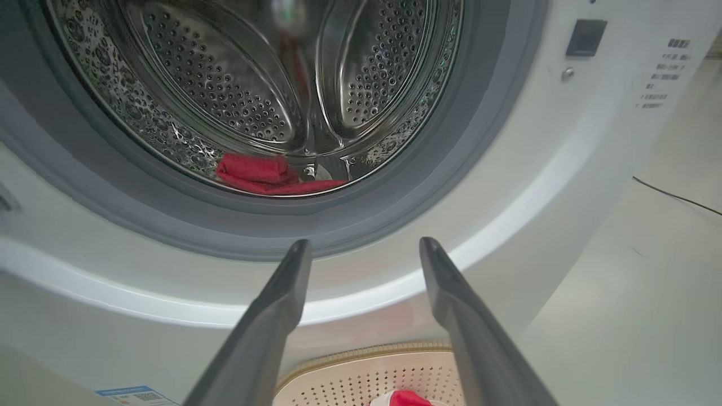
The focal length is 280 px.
Query: Checking: how far is the grey gasket near (x=394, y=214) from my camera right now? Measure in inches. Just the number.
Result: 9
Query: Which sits closer to the camera, the steel drum near (x=226, y=84) or the spot at pixel (x=228, y=242), in this frame?
Result: spot at pixel (x=228, y=242)
Query: Tell me the distance from the viewpoint to the spot at pixel (x=250, y=240). Measure in inches. Just the number.
Result: 9
